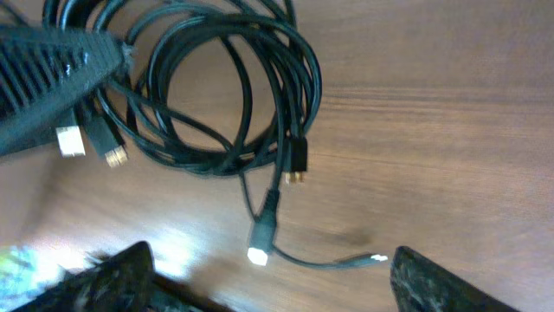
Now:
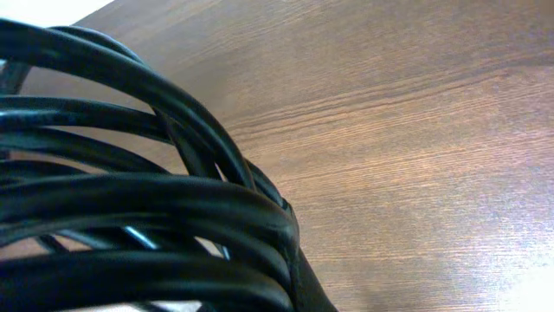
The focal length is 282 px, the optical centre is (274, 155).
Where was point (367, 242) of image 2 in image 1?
[424, 240]
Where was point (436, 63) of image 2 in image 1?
out of view
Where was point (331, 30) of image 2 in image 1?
[452, 19]
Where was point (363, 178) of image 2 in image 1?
[440, 178]
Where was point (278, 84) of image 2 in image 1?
[377, 63]
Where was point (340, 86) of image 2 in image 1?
[444, 80]
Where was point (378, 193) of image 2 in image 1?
[452, 197]
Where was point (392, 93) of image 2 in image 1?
[502, 100]
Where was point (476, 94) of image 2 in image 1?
out of view
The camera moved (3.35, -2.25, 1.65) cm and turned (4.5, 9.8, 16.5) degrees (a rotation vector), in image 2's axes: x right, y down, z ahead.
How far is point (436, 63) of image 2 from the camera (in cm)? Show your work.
Match in image 1: out of view, so can't triangulate
Depth ≈ 33.8 cm
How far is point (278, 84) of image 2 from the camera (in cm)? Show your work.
Match in image 1: (377, 63)
Lens distortion: small
With the camera's turn undone = (377, 63) rotated by (-4.5, -9.8, -16.5) degrees = (299, 73)
Parallax in x = 299 - 278 = 21 px
Pixels from centre = 299 - 274 = 25 px
Depth = (focal length · move right - pixels from centre · move ahead) / parallax = (282 · 3.35 - 25 · 1.65) / 21 = (944.7 - 41.25) / 21 = 903.45 / 21 = 43.0 cm
